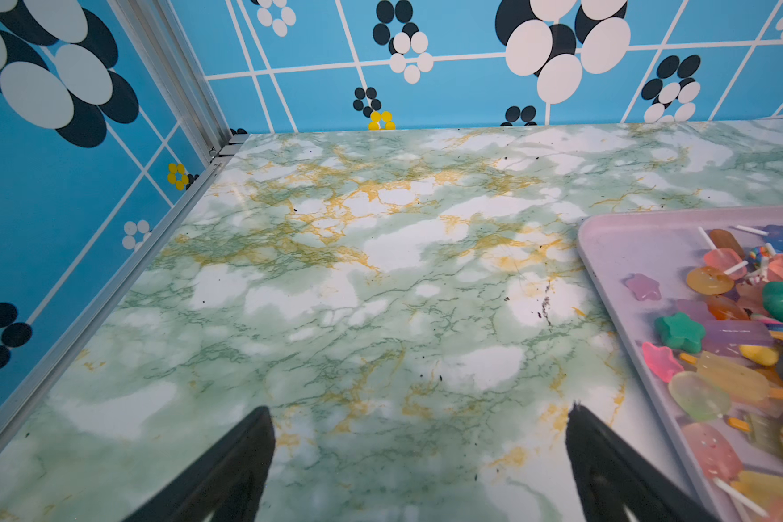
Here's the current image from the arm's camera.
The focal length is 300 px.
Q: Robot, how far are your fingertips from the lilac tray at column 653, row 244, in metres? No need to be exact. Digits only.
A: 0.25
